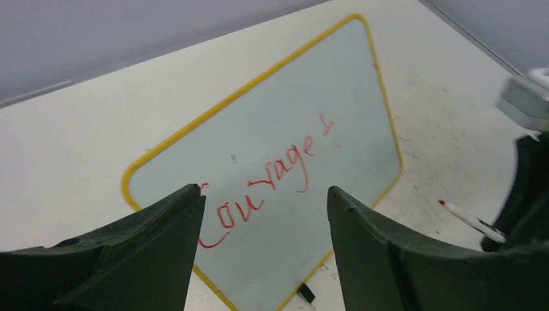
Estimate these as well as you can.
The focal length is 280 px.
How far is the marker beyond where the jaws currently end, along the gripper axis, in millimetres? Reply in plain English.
Roughly 32 millimeters ahead of the tips.

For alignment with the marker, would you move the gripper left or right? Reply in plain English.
It's right for the marker.

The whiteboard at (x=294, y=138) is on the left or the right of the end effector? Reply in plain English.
That's right.

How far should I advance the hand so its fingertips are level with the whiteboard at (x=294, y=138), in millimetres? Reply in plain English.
I'd say 152 millimeters.

